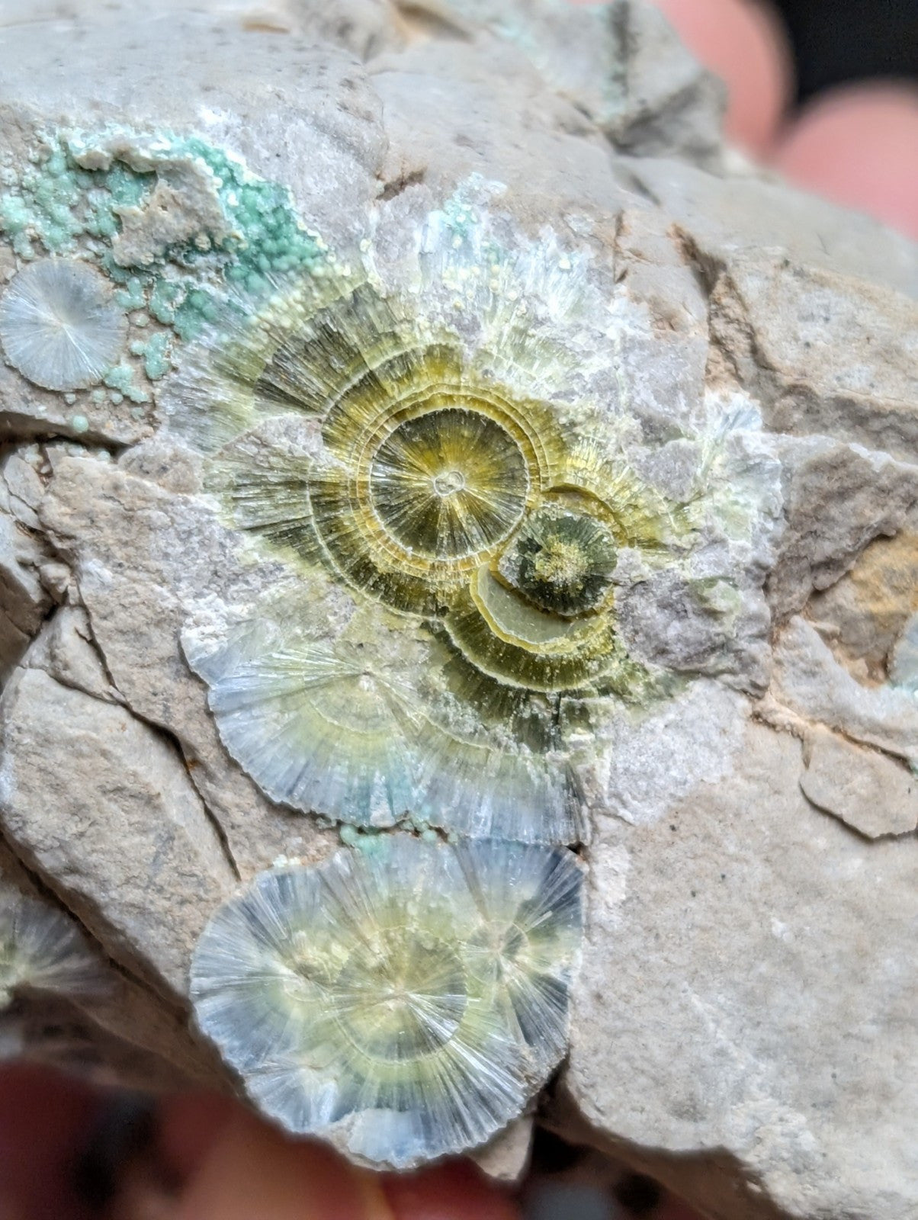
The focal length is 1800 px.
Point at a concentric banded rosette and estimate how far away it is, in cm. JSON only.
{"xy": [440, 534], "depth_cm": 10.2}
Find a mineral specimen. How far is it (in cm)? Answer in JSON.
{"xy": [397, 992], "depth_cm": 10.0}
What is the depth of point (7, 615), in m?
0.106
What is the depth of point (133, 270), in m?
0.101
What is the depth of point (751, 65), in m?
0.152
